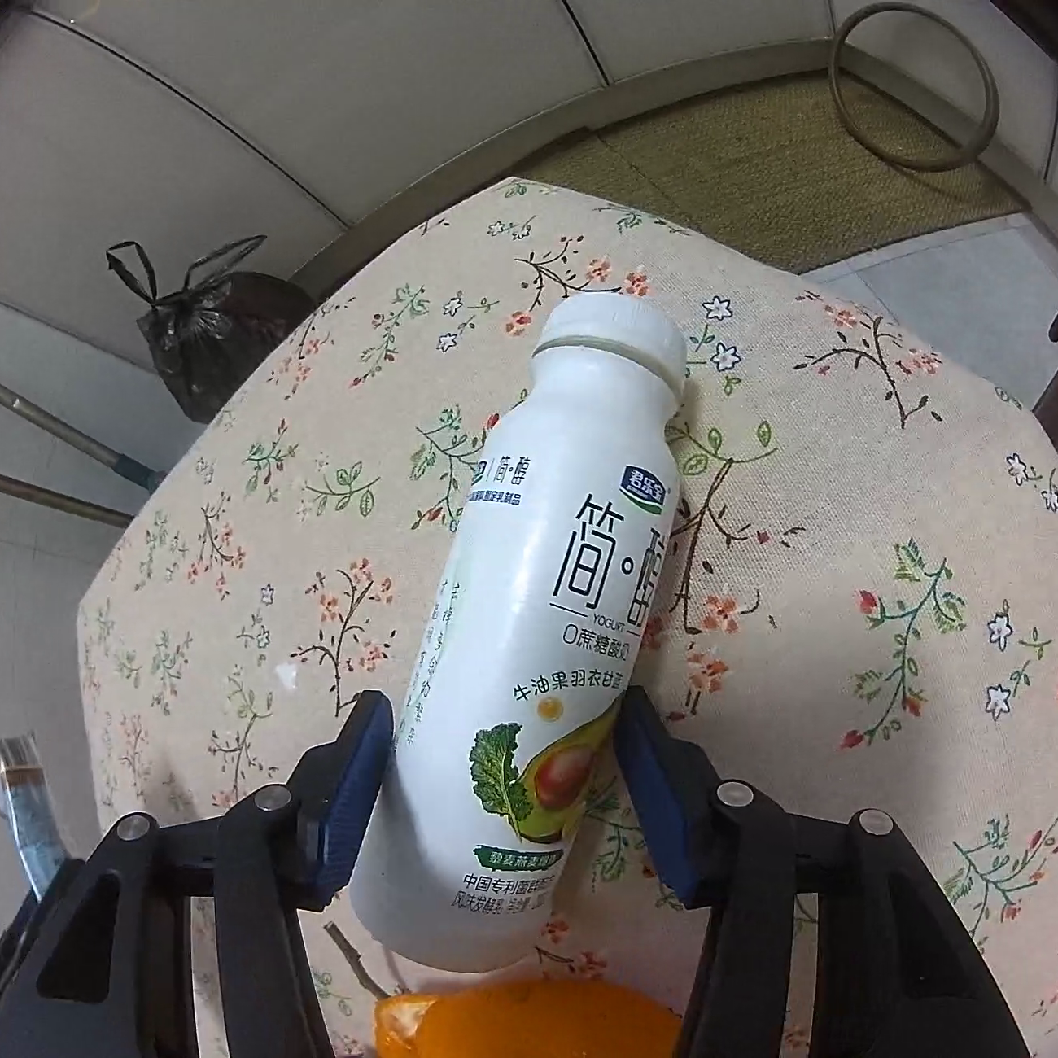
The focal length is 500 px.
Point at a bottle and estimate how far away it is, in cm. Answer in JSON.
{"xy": [530, 644], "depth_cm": 9.3}
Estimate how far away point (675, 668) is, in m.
0.121
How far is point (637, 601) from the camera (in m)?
0.101
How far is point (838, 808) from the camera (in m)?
0.094
